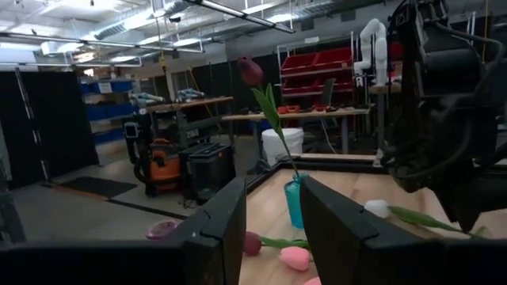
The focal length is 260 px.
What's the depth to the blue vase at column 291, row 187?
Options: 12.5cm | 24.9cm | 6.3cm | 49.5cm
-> 49.5cm
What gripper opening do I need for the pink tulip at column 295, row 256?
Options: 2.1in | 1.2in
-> 1.2in
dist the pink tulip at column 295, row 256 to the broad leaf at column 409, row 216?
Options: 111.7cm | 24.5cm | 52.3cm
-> 24.5cm
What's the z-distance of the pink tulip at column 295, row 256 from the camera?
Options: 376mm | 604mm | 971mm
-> 376mm
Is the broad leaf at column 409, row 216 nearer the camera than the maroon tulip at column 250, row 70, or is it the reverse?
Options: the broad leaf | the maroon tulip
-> the maroon tulip
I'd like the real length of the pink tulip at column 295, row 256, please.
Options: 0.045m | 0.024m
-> 0.045m
